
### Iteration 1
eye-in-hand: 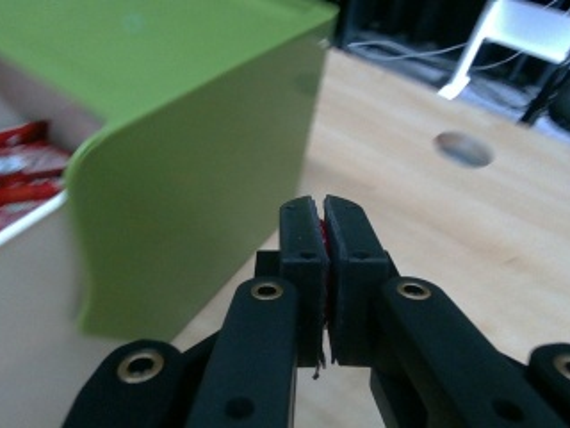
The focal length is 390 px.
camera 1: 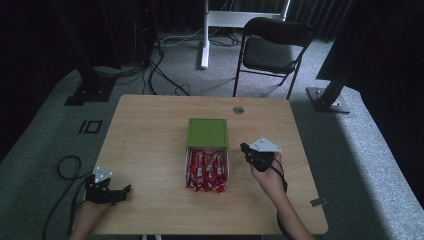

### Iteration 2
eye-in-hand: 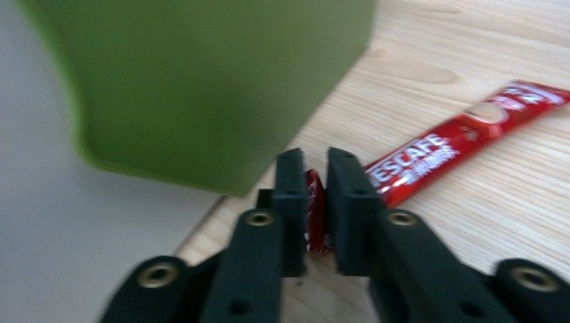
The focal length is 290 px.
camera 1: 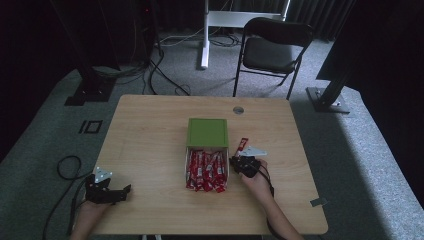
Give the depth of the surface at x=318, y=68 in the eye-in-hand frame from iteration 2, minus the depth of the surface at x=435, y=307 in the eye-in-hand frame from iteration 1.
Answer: 6.2 cm.
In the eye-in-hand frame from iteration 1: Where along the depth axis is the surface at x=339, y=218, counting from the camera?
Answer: 9.5 cm.
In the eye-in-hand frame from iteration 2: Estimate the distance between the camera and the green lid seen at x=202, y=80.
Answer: 7.3 cm.
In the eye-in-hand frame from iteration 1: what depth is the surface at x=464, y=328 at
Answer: 6.0 cm.
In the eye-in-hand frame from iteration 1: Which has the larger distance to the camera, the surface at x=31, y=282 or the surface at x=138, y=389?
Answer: The surface at x=31, y=282.
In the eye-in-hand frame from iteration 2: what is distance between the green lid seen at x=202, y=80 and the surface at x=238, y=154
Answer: 3.5 cm.
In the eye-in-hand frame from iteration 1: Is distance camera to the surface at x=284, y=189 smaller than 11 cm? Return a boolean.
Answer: False
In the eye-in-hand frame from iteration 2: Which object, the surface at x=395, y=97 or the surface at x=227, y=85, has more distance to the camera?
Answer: The surface at x=395, y=97.
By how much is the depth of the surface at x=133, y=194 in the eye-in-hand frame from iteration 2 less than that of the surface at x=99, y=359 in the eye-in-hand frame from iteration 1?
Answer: 7.3 cm.
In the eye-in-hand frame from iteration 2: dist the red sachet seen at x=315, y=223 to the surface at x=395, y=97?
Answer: 9.2 cm.
